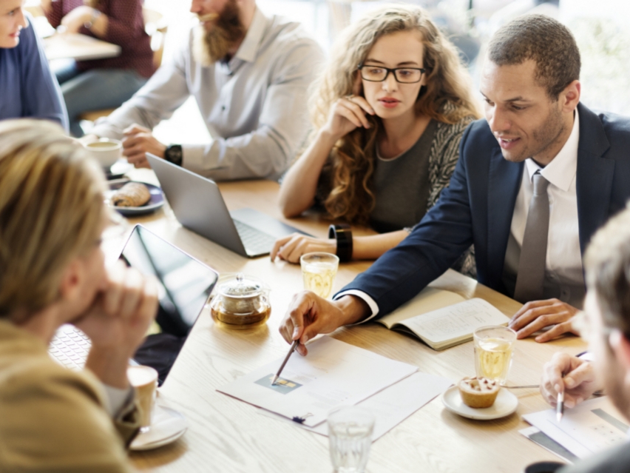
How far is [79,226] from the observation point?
2.53 ft

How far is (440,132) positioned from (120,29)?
7.62 ft

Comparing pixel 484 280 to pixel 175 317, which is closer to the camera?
pixel 175 317

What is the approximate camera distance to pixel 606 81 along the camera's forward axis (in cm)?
455

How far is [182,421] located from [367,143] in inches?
54.1

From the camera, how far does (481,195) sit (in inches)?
77.1

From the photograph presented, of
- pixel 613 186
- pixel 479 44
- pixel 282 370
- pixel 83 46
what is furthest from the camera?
pixel 479 44

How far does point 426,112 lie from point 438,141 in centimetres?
10

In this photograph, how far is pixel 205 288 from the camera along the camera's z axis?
1311 mm

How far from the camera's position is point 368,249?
6.65ft

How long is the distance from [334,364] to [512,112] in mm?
771

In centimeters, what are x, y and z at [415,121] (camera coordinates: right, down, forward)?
(31, -36, 236)

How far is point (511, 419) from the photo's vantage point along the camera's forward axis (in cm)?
126

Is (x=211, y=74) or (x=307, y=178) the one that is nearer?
(x=307, y=178)

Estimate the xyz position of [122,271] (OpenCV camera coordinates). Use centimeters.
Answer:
(-25, 5, 99)

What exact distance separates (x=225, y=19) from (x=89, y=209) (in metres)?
2.19

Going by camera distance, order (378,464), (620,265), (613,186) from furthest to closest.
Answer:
(613,186) > (378,464) > (620,265)

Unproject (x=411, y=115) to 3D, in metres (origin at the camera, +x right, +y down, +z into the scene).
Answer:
(0.30, -0.38, 2.35)

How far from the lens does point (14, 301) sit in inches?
30.1

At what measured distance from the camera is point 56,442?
0.69 m

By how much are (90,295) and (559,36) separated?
131cm

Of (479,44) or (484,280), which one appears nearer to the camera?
(484,280)

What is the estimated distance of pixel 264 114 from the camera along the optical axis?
2.80 meters
